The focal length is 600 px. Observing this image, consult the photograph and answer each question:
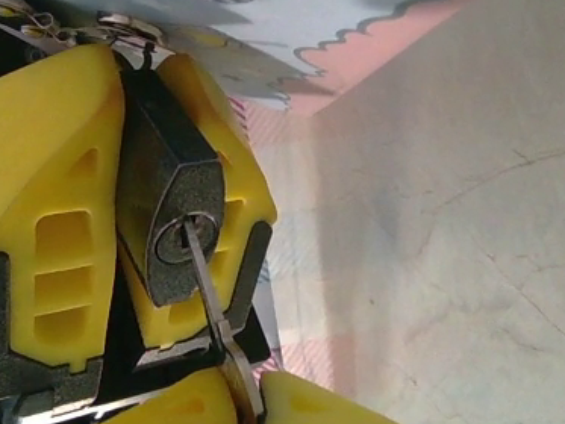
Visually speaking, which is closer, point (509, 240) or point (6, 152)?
point (6, 152)

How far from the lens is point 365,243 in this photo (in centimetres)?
31.7

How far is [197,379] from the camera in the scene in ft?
0.281

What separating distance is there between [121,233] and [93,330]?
2.5 centimetres

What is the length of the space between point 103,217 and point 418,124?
0.499 feet

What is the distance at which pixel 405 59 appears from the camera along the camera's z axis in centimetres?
22.7

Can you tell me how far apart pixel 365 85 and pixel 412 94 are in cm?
5.1

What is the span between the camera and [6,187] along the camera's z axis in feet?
0.306

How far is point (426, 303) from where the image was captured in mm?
250

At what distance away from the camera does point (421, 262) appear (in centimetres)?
24.8

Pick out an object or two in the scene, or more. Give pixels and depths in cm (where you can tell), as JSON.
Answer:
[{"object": "keyhole", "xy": [168, 240], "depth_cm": 9.8}, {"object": "key", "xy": [209, 299]}, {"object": "padlock", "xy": [164, 180], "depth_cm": 9.1}]

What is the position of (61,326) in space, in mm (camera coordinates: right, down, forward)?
(-44, 23, 116)

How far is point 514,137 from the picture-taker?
16.7 centimetres

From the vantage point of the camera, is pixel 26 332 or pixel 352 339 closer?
pixel 26 332

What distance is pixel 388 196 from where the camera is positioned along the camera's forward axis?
0.891 feet

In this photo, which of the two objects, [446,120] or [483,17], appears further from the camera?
[446,120]

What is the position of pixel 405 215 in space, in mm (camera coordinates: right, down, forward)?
(52, 1, 257)
